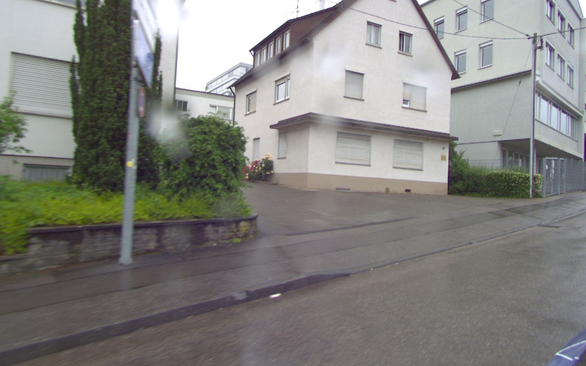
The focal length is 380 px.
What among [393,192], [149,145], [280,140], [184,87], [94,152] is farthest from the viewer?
[184,87]

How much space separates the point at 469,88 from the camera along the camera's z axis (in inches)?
1114

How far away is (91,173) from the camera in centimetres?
738

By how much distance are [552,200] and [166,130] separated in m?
18.6

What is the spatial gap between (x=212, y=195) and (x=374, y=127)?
13702 mm

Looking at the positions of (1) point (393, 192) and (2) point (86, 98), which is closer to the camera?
(2) point (86, 98)

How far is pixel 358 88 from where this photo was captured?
63.4ft

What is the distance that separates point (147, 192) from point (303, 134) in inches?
479

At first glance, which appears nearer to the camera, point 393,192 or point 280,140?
point 393,192

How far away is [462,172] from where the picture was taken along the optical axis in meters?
24.1

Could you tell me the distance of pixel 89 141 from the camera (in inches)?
287

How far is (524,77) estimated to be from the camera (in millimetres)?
24925

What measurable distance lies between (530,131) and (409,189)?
9589 mm

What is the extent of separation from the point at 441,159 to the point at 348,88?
7.22 metres

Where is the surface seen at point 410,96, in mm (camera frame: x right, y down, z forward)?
(6393, -4588, 21098)

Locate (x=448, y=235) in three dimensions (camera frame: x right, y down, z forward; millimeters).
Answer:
(3520, 1128, 8959)

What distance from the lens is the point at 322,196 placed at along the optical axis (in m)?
14.6

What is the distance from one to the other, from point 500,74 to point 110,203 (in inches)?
1065

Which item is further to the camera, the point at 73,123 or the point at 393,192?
the point at 393,192

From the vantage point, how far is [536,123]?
24373 millimetres

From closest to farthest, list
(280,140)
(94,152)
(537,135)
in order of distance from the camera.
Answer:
(94,152) → (280,140) → (537,135)

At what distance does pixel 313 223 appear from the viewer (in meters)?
9.27

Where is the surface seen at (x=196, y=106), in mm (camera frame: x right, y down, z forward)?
(-8800, -6657, 33571)
